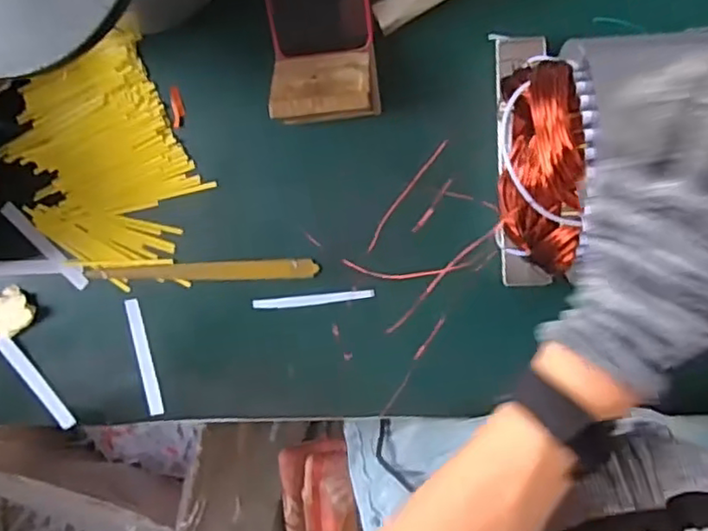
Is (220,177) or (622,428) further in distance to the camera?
(220,177)

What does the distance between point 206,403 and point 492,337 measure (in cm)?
26.6

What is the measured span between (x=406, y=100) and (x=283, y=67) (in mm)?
111

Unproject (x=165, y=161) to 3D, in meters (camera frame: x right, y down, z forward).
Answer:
(-0.170, -0.095, 0.555)

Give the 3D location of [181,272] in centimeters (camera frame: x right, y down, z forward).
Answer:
(-15.8, 0.5, 57.2)

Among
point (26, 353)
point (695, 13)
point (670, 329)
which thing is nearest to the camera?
point (670, 329)

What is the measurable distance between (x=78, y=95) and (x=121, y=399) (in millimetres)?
284

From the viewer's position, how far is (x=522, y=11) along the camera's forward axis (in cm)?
50.9

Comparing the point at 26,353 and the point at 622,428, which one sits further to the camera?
the point at 26,353

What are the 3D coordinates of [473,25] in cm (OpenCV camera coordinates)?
(10.0, -20.2, 51.5)

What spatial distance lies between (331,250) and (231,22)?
0.732 ft

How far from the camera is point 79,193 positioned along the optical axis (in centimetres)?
56.7

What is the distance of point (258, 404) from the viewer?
0.59 m

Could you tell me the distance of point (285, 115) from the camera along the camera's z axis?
1.577ft

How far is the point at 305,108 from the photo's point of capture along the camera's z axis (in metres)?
0.48

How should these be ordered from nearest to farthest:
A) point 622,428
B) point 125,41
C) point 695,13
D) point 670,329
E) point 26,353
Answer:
point 670,329 < point 622,428 < point 695,13 < point 125,41 < point 26,353

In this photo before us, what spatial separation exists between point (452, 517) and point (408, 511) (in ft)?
0.08

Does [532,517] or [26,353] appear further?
[26,353]

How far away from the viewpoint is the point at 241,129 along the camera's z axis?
1.804 ft

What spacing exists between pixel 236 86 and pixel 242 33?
0.160 ft

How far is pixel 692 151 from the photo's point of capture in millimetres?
277

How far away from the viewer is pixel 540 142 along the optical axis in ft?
1.18

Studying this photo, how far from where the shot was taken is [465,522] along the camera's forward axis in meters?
0.31
